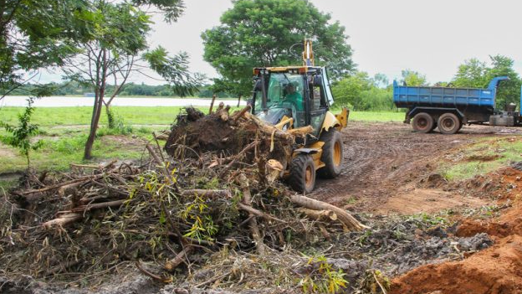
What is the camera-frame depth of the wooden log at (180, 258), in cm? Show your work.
Edge pixels: (165, 270), (192, 247)
True size across the view ≈ 33.8 cm
Apparent size = √((192 - 165)² + (270 - 247)²) = 35 px
Focal length ≈ 500 px
Depth = focal length · true size / apparent size = 500 · 33.8 / 35 = 482.9 cm
